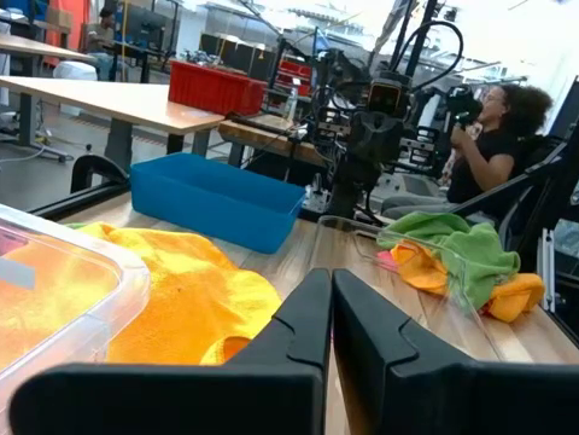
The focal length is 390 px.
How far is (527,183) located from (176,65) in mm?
1861

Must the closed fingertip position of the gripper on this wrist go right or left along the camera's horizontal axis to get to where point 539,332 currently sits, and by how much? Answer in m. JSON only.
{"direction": "right", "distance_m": 0.347}

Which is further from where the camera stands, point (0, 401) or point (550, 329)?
point (550, 329)

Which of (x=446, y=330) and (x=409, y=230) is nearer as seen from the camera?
(x=446, y=330)

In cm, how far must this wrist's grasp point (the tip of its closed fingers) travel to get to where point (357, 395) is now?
3.5

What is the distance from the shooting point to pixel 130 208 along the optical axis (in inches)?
24.03

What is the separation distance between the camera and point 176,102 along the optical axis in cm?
210.9

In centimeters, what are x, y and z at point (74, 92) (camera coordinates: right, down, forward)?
(-87.5, -50.7, 159.7)

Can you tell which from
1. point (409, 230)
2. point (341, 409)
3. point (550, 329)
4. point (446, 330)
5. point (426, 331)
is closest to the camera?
point (426, 331)

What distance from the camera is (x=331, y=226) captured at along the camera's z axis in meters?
0.754

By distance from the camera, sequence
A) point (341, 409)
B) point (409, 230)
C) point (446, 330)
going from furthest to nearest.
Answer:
point (409, 230), point (446, 330), point (341, 409)

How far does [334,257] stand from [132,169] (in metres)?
0.336

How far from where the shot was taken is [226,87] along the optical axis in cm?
203.1

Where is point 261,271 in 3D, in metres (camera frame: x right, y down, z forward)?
(-0.038, 0.072, 0.526)

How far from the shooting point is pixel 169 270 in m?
0.369

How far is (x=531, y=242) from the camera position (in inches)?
27.96

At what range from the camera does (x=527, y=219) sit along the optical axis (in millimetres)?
724

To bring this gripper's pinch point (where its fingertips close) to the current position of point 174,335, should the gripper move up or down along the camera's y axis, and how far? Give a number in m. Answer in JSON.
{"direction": "down", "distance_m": 0.079}

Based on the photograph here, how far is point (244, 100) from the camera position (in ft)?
6.840

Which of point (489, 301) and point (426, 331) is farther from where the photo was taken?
point (489, 301)

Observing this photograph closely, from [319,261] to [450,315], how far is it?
200mm

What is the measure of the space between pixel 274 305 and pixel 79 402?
38.9 cm

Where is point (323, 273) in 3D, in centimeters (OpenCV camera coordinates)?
(0.9, 1.5, 10.1)

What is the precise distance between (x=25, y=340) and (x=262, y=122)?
1939 millimetres

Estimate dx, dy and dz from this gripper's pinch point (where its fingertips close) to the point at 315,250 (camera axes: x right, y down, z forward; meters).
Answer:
(0.029, 0.033, 0.521)

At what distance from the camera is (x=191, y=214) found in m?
0.584
